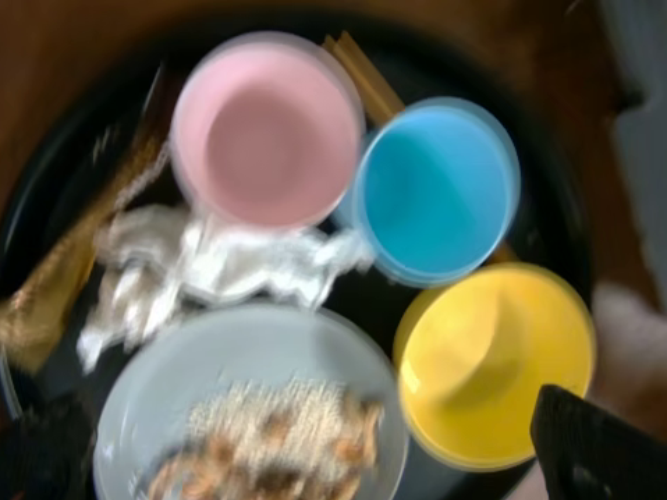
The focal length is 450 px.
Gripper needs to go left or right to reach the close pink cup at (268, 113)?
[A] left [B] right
A
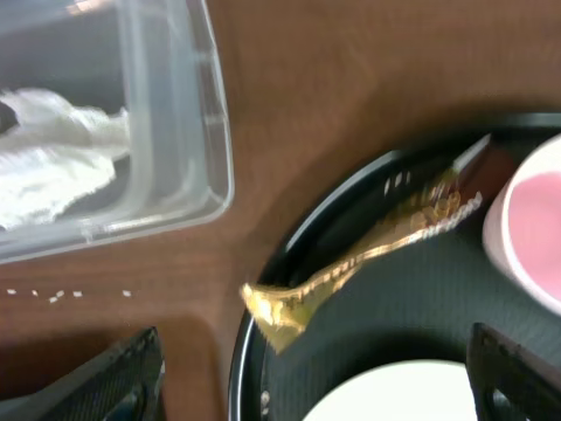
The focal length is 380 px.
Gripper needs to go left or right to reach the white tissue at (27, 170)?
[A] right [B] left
B
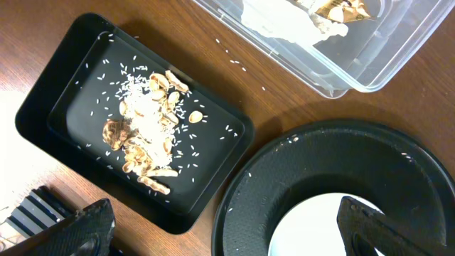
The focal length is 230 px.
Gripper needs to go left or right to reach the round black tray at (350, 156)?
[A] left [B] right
B
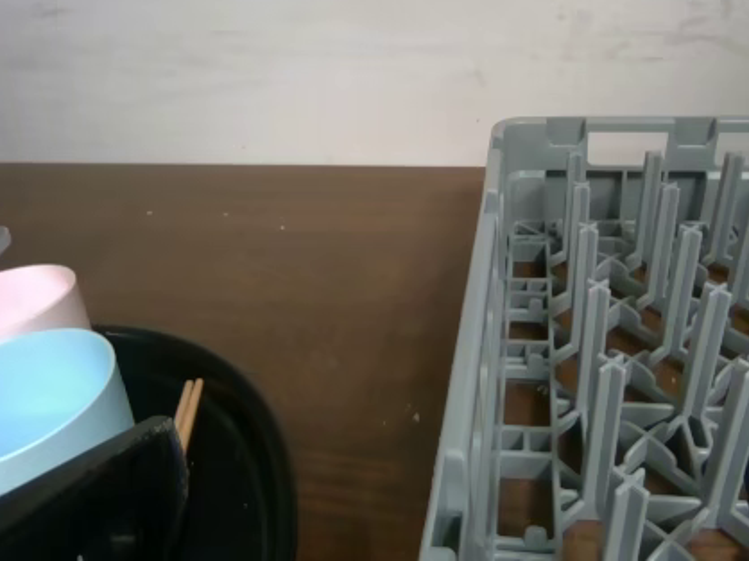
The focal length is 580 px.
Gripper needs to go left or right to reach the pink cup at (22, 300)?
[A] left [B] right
A
